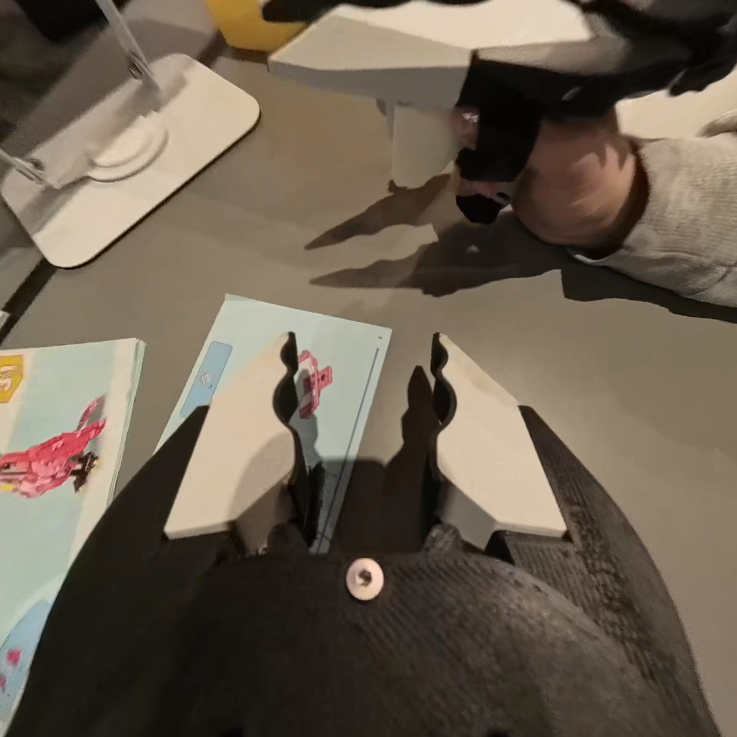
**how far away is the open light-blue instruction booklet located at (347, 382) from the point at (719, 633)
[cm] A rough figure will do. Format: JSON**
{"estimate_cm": 21}

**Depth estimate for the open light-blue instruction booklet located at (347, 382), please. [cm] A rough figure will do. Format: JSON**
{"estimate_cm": 20}

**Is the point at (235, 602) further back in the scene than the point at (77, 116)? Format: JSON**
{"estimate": false}

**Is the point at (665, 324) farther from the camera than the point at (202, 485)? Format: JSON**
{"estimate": true}

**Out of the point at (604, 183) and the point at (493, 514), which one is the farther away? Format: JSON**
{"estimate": "point at (604, 183)"}

